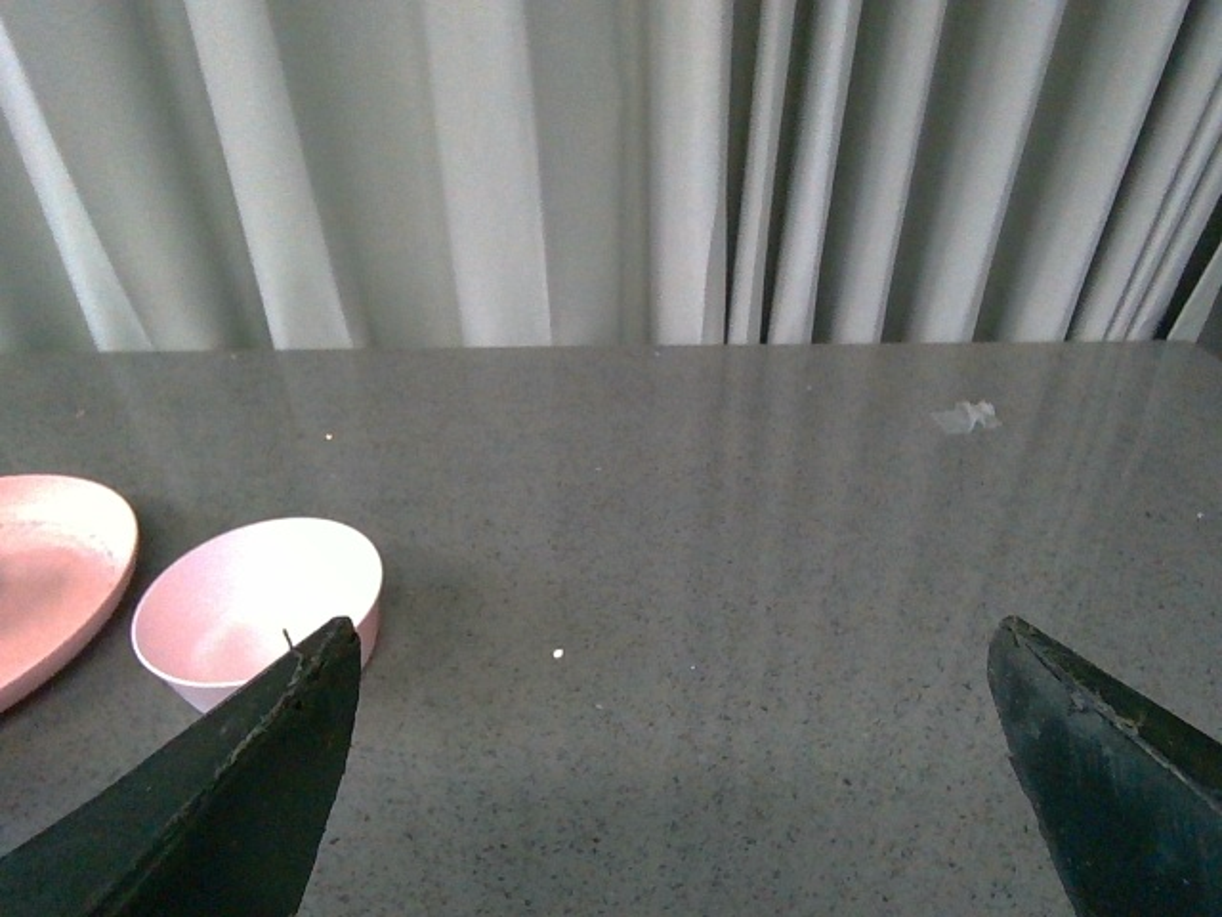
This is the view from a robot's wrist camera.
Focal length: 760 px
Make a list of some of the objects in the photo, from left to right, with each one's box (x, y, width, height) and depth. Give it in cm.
- pink plate: [0, 476, 137, 235], 48.3 cm
- pink plate: [132, 518, 250, 193], 42.7 cm

